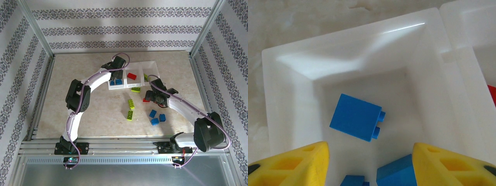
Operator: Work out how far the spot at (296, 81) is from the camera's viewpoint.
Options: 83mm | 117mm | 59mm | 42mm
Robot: 117mm
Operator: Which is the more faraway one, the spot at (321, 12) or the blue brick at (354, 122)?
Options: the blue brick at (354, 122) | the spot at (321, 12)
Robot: the spot at (321, 12)
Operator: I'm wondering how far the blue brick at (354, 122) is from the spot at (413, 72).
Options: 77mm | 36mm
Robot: 77mm
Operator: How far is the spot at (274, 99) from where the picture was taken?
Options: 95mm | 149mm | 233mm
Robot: 95mm
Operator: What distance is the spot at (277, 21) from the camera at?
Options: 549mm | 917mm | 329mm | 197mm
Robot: 197mm
